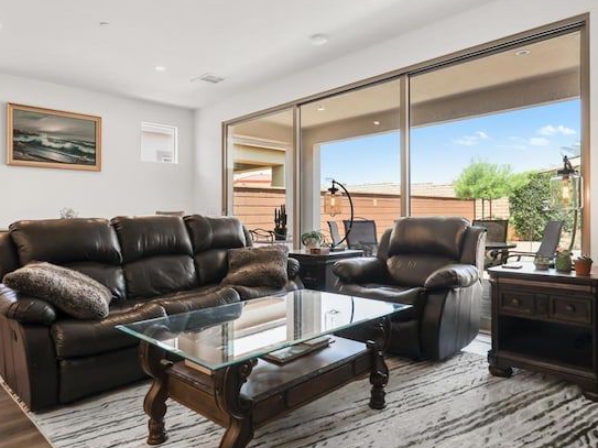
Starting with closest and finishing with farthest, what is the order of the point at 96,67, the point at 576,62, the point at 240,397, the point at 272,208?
the point at 240,397, the point at 576,62, the point at 96,67, the point at 272,208

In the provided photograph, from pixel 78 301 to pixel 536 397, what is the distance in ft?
8.74

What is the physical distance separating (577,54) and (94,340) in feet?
12.9

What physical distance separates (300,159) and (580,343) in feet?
12.0

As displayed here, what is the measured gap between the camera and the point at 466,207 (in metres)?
4.14

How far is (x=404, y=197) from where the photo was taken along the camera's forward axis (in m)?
4.42

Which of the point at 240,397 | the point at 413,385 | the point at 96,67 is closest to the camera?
the point at 240,397

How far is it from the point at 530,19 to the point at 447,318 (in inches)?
96.6

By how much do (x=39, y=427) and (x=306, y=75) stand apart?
445 centimetres

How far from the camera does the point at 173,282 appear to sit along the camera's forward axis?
3580mm

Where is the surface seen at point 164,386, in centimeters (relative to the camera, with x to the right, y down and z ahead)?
(-62, 75, 202)

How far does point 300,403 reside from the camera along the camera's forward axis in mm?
1931

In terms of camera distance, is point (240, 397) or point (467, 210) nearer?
point (240, 397)

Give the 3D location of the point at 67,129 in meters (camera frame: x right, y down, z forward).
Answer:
(-3.07, -1.26, 5.82)

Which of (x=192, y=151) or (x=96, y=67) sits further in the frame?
(x=192, y=151)

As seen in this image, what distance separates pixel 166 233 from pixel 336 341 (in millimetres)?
1937

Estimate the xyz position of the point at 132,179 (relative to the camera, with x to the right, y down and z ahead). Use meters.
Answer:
(-2.46, -0.65, 6.48)

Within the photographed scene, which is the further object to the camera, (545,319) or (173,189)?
(173,189)

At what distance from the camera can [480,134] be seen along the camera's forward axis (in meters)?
4.07

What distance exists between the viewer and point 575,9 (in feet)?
10.5

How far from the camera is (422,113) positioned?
14.3ft

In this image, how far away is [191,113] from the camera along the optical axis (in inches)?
283

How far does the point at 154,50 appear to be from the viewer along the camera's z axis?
184 inches
